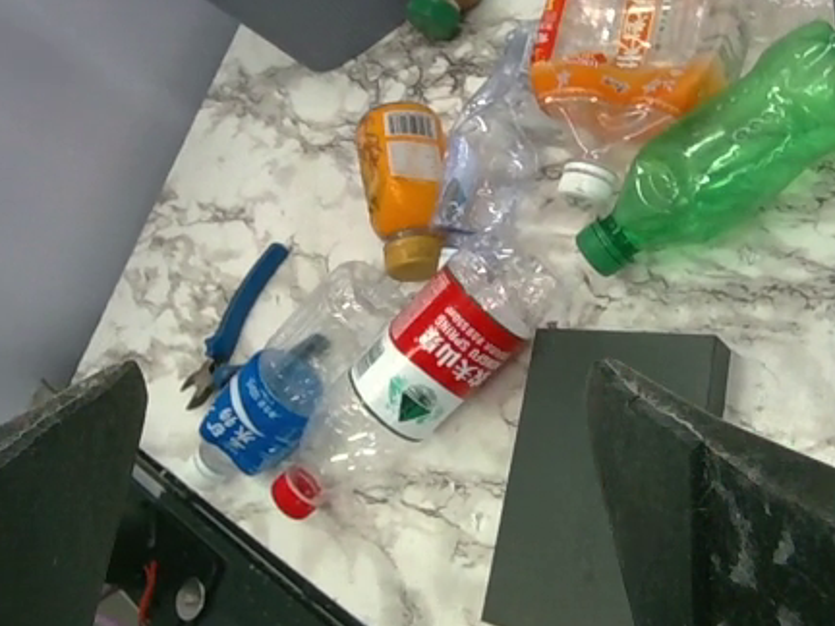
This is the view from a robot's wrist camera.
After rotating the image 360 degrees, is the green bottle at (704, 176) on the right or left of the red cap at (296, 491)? Right
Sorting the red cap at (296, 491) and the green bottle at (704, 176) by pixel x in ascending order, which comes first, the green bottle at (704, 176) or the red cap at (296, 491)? The red cap
